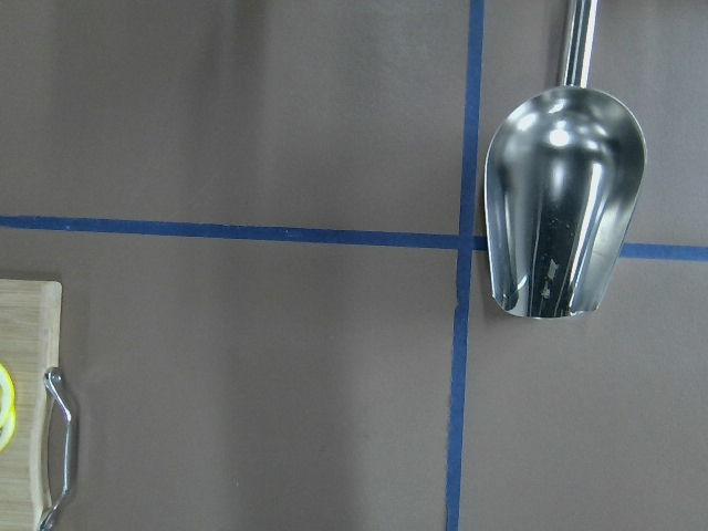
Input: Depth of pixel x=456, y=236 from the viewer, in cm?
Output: 36.0
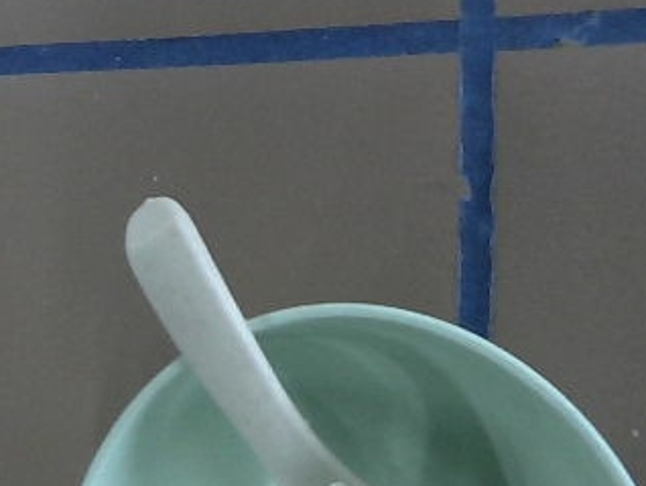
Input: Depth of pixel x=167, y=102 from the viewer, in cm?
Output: 29.0
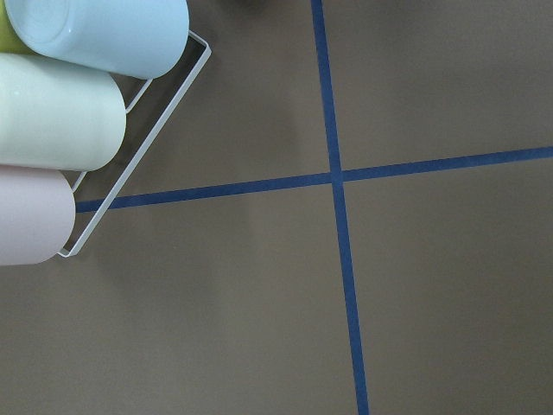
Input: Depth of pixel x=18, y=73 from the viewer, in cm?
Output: 21.5
